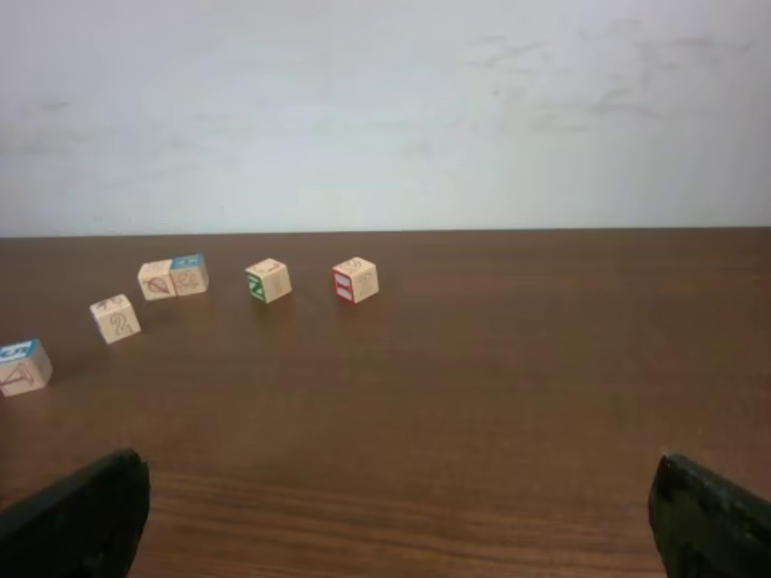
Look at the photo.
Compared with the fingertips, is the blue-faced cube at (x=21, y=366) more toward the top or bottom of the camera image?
top
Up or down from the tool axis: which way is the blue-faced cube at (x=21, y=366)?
down
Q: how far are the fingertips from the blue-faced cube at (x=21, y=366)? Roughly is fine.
43 centimetres
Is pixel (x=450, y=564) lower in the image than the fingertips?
yes
